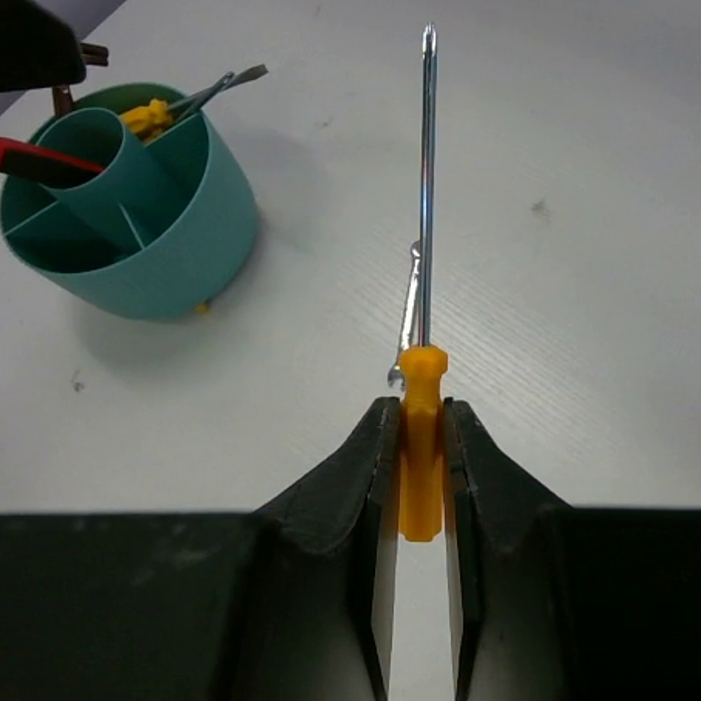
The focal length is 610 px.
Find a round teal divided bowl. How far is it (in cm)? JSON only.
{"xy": [179, 252], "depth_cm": 37.3}
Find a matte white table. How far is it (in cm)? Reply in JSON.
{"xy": [675, 192], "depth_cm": 41.7}
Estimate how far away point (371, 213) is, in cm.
45.1
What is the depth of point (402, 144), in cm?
47.1
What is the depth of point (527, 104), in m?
0.466
